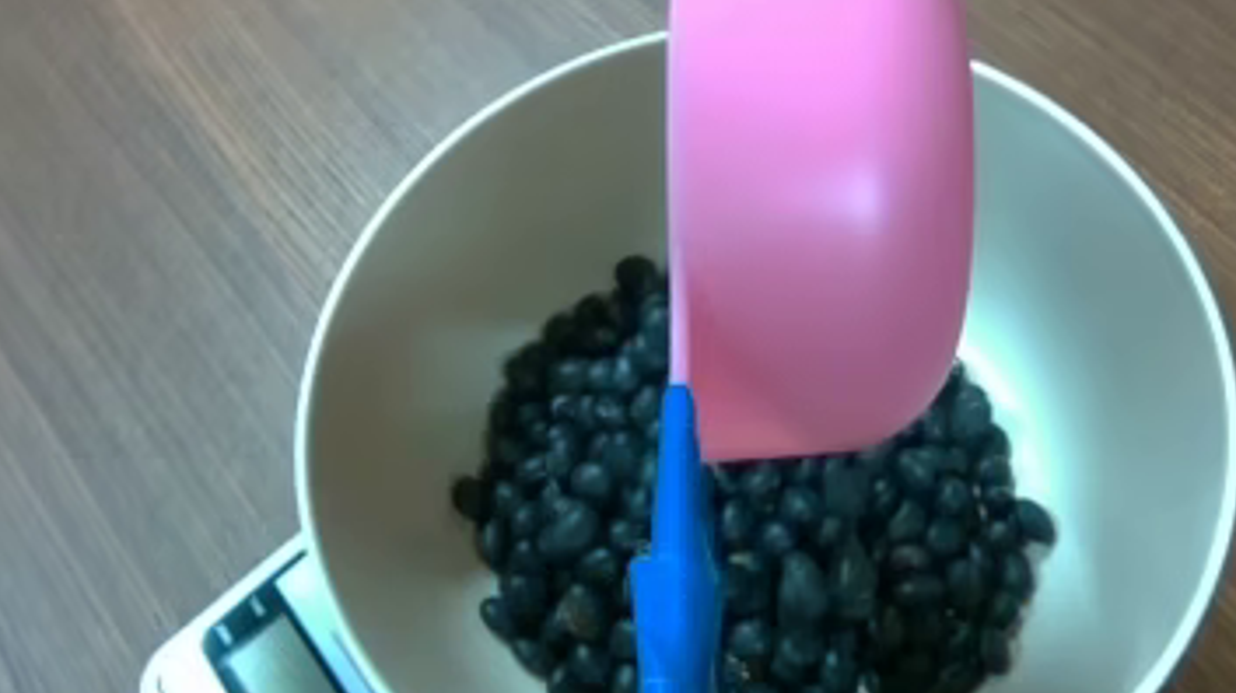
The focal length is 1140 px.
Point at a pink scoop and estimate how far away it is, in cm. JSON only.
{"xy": [821, 54], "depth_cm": 12.2}
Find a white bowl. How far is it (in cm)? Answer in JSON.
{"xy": [509, 222], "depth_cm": 24.9}
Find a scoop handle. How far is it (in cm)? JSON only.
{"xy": [670, 575], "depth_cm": 9.0}
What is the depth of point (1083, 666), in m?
0.207
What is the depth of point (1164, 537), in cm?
20.5
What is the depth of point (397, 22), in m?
0.386
